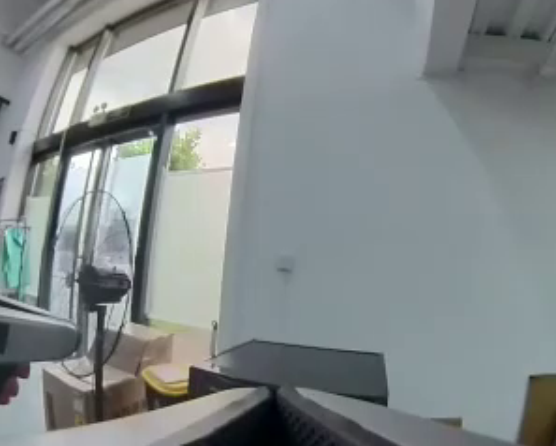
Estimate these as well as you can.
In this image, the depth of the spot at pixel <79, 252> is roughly 2712 mm.
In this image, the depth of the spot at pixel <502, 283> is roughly 1262 mm.
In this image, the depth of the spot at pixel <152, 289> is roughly 2327 mm.
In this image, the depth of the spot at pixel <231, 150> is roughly 2370 mm.
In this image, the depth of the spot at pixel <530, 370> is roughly 1100 mm.
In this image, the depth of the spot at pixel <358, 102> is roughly 1743 mm.
